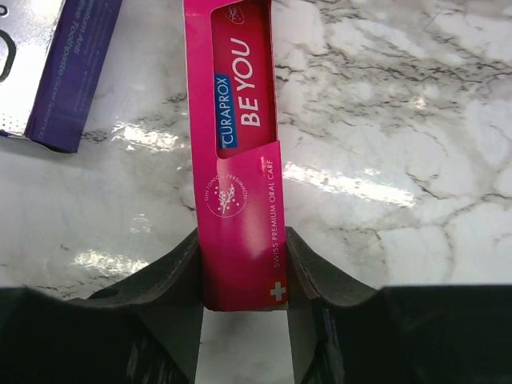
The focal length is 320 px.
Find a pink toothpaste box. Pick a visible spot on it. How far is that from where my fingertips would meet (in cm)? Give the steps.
Where the fingertips would meet: pixel (245, 235), depth ≈ 14.9 cm
Pink toothpaste box: pixel (228, 34), depth ≈ 12.8 cm
Ahead = object depth − fingertip depth = 12.8 − 14.9 = -2.1 cm
Right of the fingertips ≈ -0.6 cm
Down from the fingertips ≈ -8.5 cm
Total distance = √(ahead² + right² + down²) = √((-2.1)² + (-0.6)² + (-8.5)²) = 8.8 cm
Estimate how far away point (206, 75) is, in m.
0.12
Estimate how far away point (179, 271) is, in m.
0.09
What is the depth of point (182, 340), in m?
0.09
